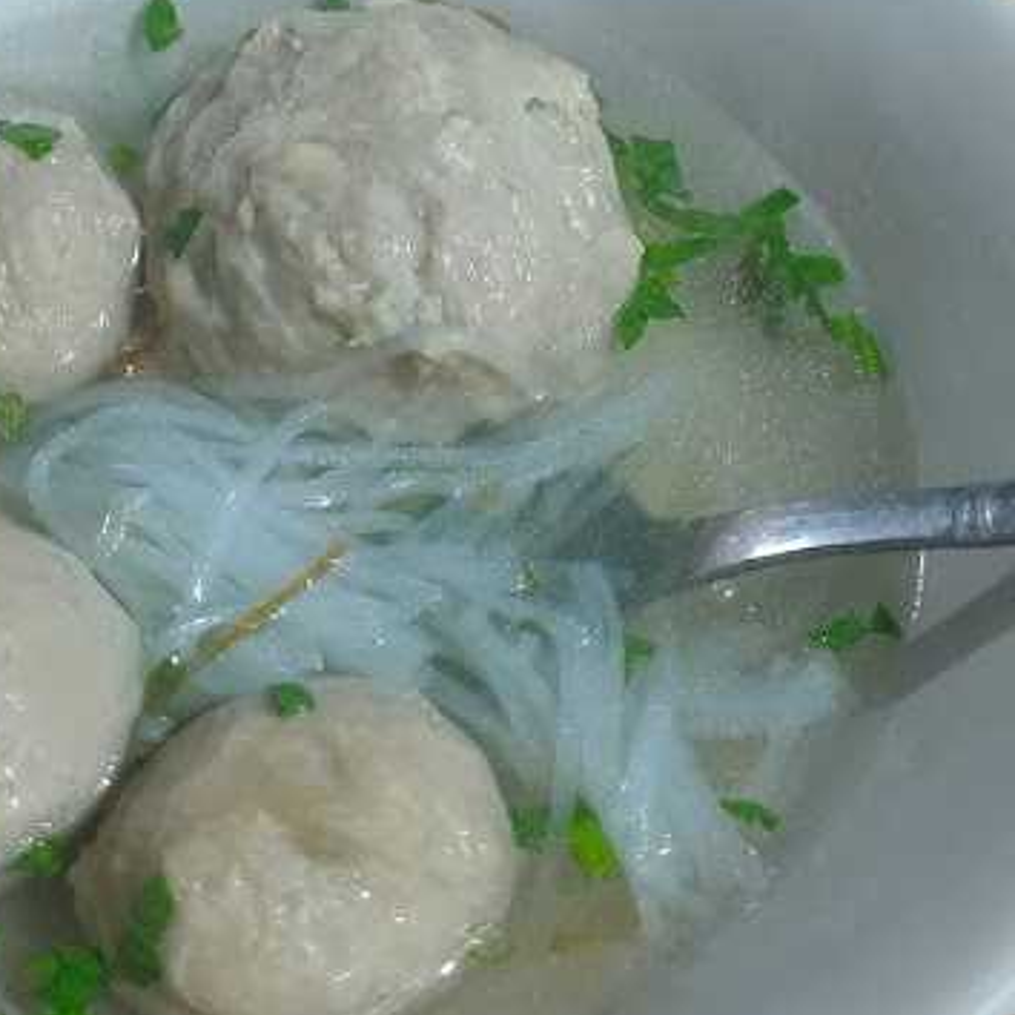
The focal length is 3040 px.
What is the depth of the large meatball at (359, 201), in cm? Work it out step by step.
Edge pixels: (139, 207), (629, 210)
Real size ≈ 5.6 cm
Apparent size = √((629 - 139)² + (210 - 207)²) = 490 px
Distance from the camera = focal length · real size / apparent size = 3040 · 5.6 / 490 = 34.7 cm
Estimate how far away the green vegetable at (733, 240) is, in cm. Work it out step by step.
Edge pixels: (618, 342), (879, 343)
Real size ≈ 3.2 cm
Apparent size = √((879 - 618)² + (343 - 342)²) = 261 px
Distance from the camera = focal length · real size / apparent size = 3040 · 3.2 / 261 = 37.3 cm
